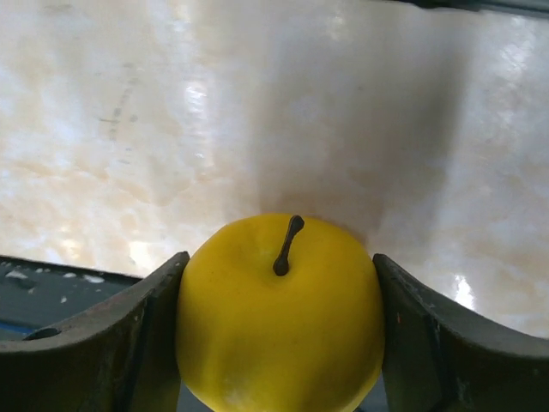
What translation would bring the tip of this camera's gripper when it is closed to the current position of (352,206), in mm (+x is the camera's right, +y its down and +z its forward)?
(28, -21, 4)

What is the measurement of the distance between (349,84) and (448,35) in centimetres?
3.4

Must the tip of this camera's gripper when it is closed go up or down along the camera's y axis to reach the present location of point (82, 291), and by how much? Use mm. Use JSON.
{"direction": "down", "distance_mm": 32}

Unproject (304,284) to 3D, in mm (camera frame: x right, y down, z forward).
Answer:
(9, 24, 113)

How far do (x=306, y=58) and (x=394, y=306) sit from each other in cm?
8.8

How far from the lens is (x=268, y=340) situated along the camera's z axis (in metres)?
0.10

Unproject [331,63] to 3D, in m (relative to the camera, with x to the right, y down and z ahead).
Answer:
(0.020, -0.049, 0.128)

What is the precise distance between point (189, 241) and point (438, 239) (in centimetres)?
11.9

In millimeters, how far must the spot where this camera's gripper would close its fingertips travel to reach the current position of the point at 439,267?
66

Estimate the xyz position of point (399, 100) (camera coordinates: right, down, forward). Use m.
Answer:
(0.044, -0.037, 0.127)

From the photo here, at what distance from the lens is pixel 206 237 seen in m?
0.19

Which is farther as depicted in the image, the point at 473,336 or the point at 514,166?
the point at 514,166

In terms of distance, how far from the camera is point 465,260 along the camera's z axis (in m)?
0.15

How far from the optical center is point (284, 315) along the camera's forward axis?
0.10 metres

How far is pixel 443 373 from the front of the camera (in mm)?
73

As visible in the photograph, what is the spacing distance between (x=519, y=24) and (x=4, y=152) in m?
0.24

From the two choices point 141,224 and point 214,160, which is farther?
point 141,224

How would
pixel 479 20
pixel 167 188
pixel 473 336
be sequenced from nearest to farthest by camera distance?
pixel 473 336 < pixel 479 20 < pixel 167 188

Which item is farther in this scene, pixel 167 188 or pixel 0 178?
pixel 0 178

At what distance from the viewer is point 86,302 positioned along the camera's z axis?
0.803 feet

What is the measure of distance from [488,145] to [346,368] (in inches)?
3.48

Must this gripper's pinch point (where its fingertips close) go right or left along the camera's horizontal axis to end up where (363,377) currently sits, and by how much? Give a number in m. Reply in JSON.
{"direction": "right", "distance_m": 0.021}

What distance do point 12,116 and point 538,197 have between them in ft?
0.77

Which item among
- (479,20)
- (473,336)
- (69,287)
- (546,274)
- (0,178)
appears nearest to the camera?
(473,336)

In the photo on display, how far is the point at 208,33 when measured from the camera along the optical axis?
0.449ft

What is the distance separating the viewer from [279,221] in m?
0.14

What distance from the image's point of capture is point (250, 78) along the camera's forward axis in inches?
5.51
